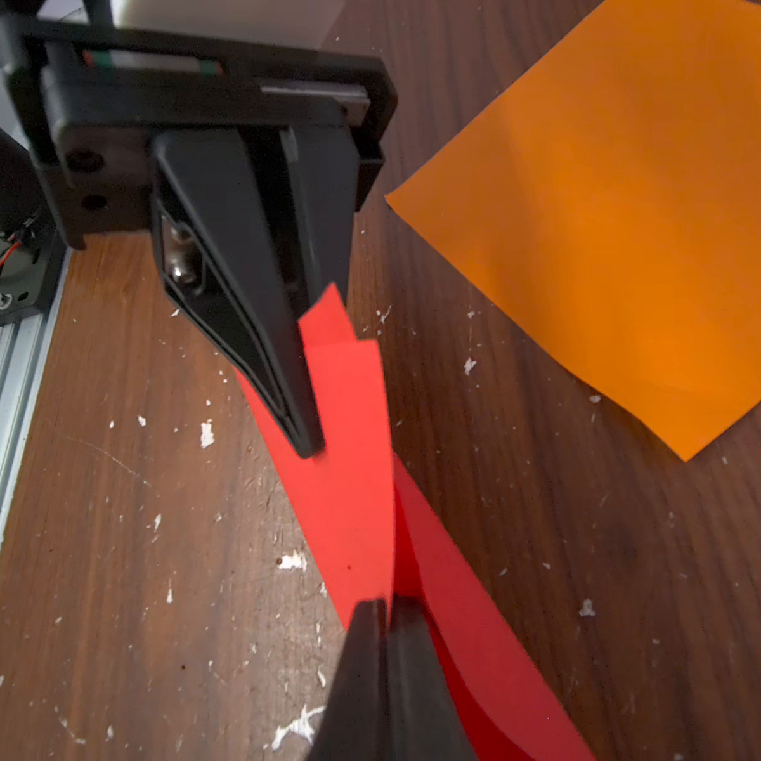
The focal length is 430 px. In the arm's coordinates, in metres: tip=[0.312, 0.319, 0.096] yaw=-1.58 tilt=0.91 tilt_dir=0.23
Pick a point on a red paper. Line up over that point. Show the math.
Red paper: at (352, 475)
Going straight down, the gripper lands at: (428, 607)
Gap right in the image: about -0.003 m
Gap up in the image: about 0.030 m
Image right, in the arm's axes = (cos(yaw), sin(yaw)) = (cos(-1.58), sin(-1.58)) = (-0.009, -1.000)
Image up, in the arm's axes = (-sin(yaw), cos(yaw)) = (1.000, -0.009)
Move = gap right * image right + gap up * image up = -0.003 * (-0.009, -1.000) + 0.030 * (1.000, -0.009) = (0.030, 0.003) m
Target = tip + move = (0.312, 0.319) + (0.030, 0.003) = (0.342, 0.322) m
Distance to move = sqrt(0.030^2 + 0.003^2) = 0.030 m
Lined up already (within 0.02 m)? 0.030 >= 0.02, so no
